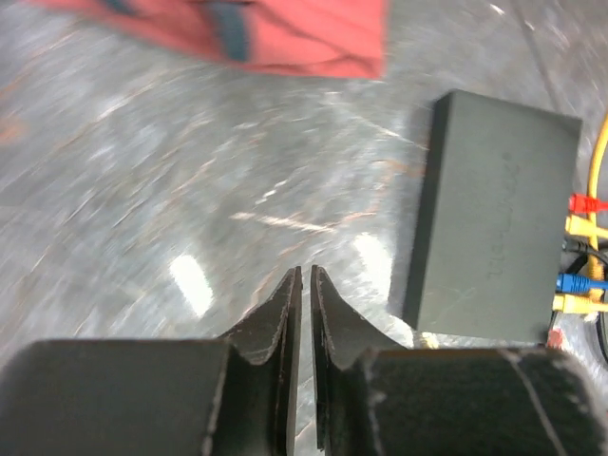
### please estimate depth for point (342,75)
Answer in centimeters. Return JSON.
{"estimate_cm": 22.6}

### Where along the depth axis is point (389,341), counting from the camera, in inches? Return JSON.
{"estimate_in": 3.2}

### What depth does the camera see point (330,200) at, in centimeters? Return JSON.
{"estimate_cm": 25.1}

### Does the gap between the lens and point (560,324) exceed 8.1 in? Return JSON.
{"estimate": true}

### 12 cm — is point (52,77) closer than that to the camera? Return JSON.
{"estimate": false}

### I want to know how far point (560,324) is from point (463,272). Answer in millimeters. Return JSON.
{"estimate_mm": 120}

